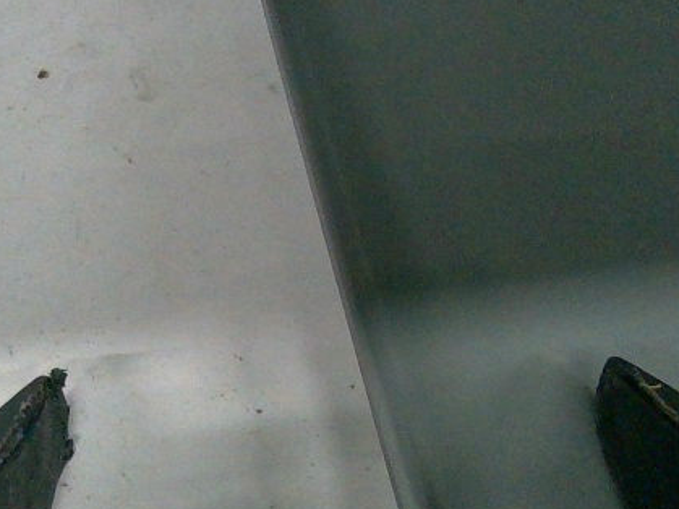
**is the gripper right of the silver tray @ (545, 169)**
Nope.

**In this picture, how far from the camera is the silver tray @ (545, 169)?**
Roughly 13.4 cm.

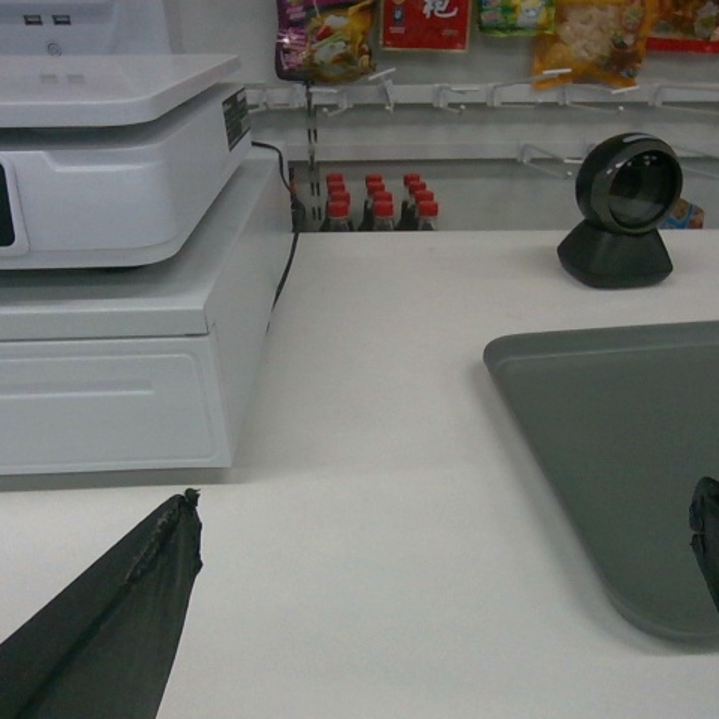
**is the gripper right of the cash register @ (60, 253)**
Yep.

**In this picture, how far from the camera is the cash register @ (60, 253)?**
Roughly 27.0 cm.

